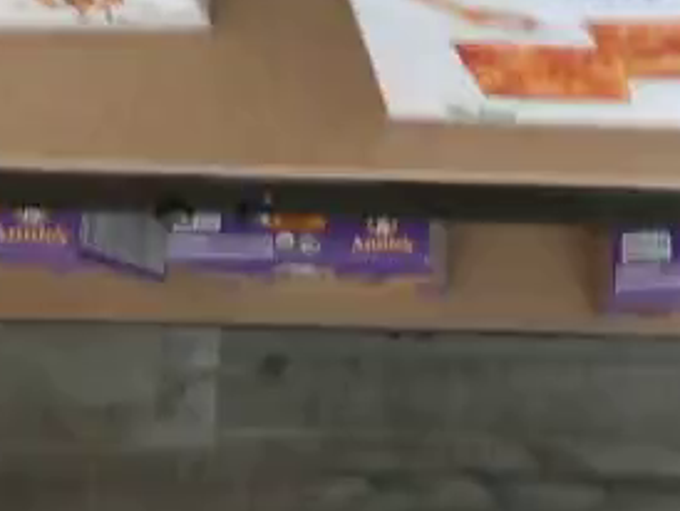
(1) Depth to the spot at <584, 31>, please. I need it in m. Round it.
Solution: 0.23 m
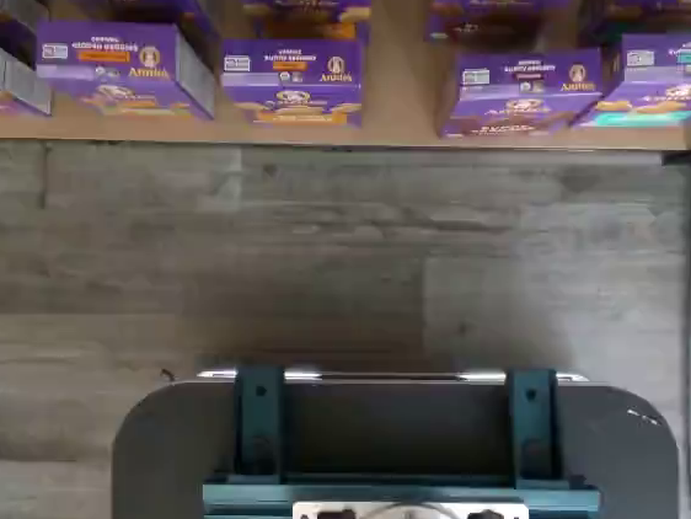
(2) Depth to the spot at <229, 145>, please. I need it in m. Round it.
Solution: 0.99 m
